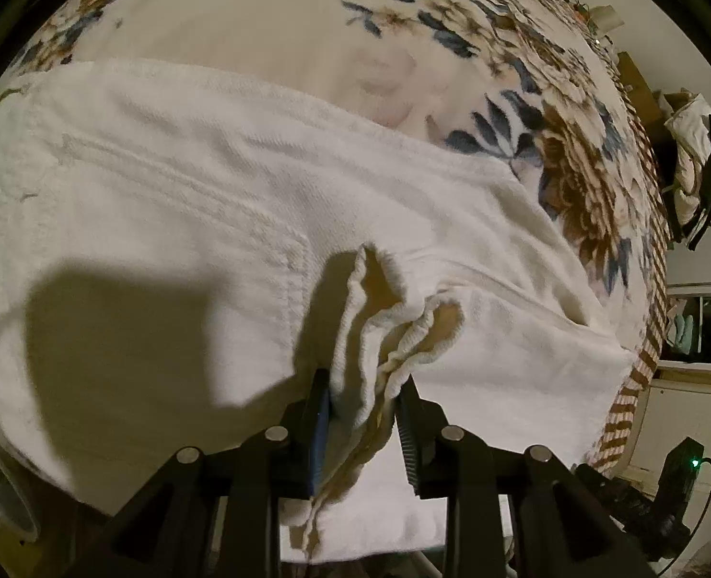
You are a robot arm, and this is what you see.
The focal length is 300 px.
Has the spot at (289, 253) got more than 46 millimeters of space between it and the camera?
Yes.
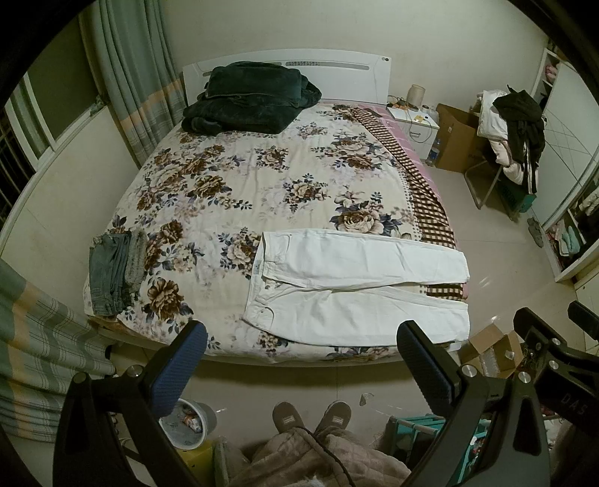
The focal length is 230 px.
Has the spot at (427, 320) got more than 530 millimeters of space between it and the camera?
Yes.
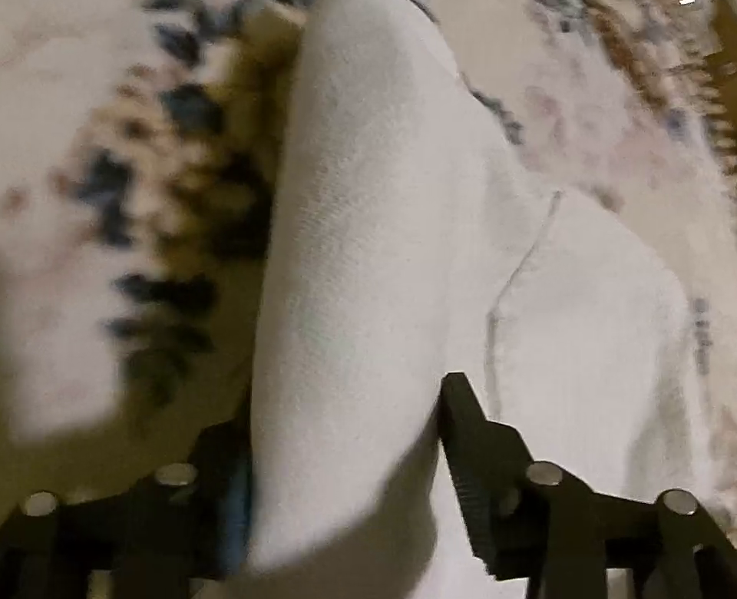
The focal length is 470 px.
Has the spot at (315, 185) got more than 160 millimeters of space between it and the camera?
No.
